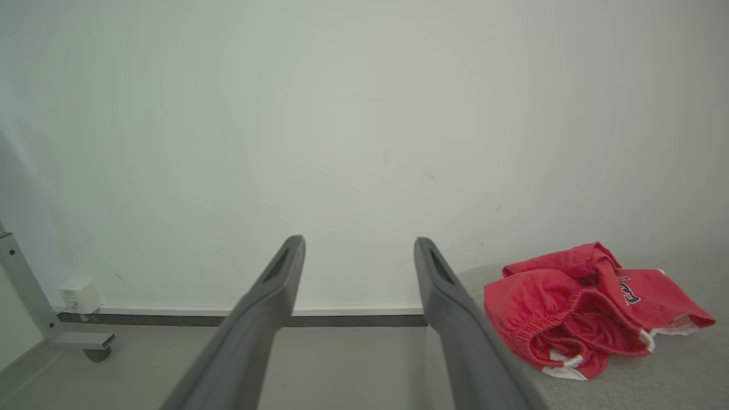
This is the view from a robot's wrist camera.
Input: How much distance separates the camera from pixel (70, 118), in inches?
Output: It's roughly 25.1in from the lens.
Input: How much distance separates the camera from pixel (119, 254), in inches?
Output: It's roughly 30.6in from the lens.
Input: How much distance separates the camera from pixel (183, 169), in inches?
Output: It's roughly 26.3in from the lens.
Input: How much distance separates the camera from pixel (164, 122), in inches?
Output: It's roughly 24.7in from the lens.
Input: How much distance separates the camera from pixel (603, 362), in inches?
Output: It's roughly 9.6in from the lens.
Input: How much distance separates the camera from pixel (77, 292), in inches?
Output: It's roughly 30.9in from the lens.
